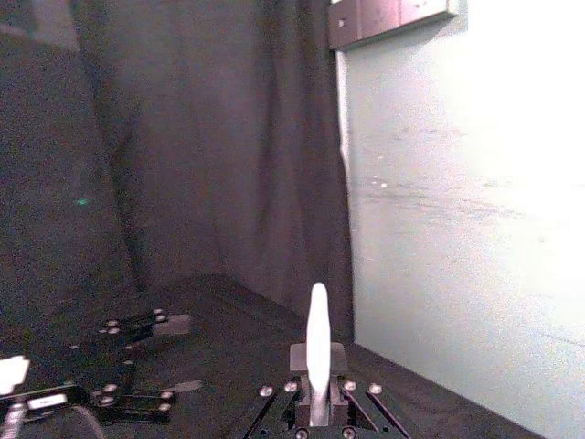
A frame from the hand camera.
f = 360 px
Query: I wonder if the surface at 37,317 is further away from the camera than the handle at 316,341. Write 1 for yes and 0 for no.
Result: 1
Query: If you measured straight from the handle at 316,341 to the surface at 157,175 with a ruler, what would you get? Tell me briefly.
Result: I'd say 26.0 inches.
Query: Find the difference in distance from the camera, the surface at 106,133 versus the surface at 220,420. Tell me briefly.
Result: 10.9 inches behind.
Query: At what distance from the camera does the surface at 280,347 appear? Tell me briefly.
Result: It's roughly 20.2 inches from the lens.
